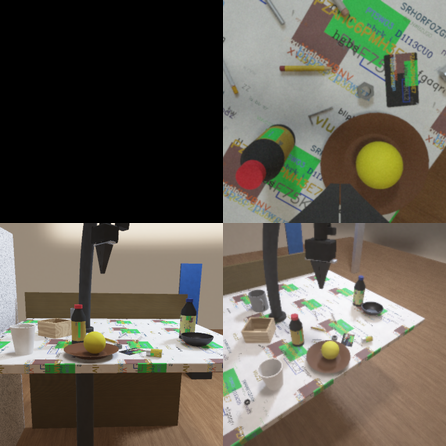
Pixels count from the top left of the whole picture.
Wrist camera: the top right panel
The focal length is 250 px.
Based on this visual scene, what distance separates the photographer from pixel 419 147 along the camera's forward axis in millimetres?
412

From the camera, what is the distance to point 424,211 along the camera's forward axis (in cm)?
130.4

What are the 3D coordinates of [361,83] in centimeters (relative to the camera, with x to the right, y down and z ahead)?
(4.4, -4.6, 41.3)

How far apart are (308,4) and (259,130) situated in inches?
8.63

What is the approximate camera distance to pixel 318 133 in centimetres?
42.8

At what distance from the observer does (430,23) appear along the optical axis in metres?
0.395

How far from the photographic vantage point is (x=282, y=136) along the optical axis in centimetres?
37.2

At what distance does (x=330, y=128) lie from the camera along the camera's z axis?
426mm

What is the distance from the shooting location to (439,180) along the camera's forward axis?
1273 mm

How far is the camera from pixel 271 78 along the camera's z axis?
413 millimetres

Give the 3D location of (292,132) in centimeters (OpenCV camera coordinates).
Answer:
(-7.0, 3.5, 42.5)

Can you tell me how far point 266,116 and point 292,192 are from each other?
0.467ft

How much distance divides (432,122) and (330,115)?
0.565ft

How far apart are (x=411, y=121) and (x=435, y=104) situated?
0.049m
